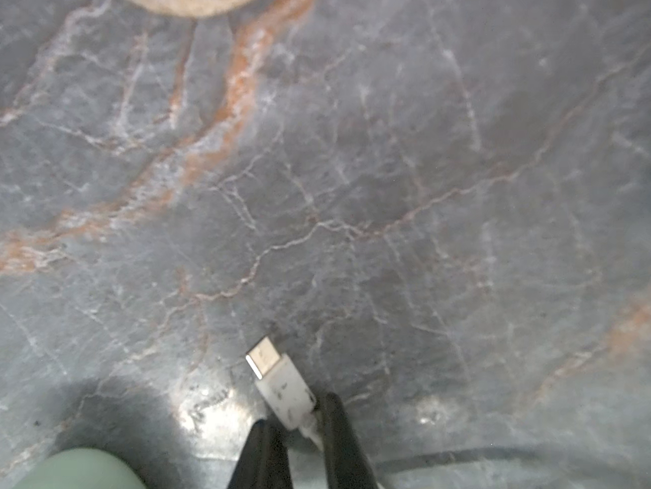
Depth to the charging plug at (279, 385), please.
Answer: 9.5 cm.
If I'm looking through this camera, how far away is the surface at (382, 107)?
Answer: 9.8 cm.
The surface at (424, 316) from the charging plug at (279, 385), distance?
Answer: 4.6 cm.
The surface at (192, 232) — depth?
Answer: 9.4 cm.
How far is the surface at (630, 304) from me, looking through this camera?
Answer: 10.7 cm.
How far is the surface at (192, 232) to the surface at (108, 380)?
Answer: 4.8 cm.
